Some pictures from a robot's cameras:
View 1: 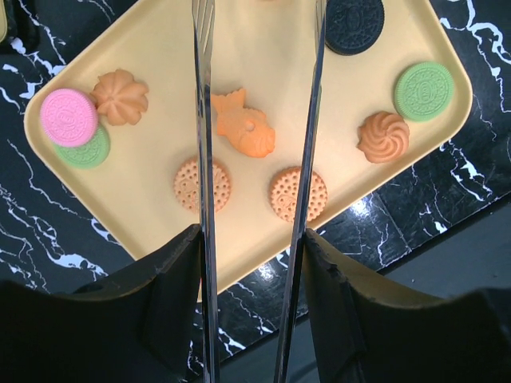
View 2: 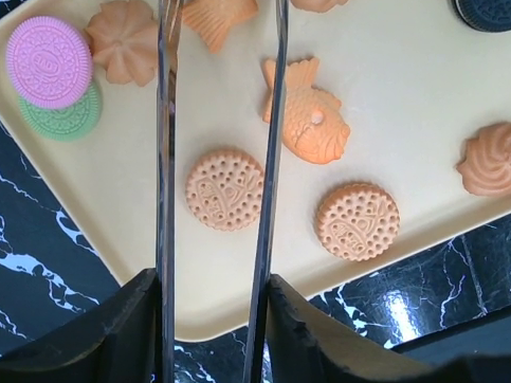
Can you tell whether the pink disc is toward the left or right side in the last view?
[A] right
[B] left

B

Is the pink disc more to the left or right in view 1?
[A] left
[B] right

A

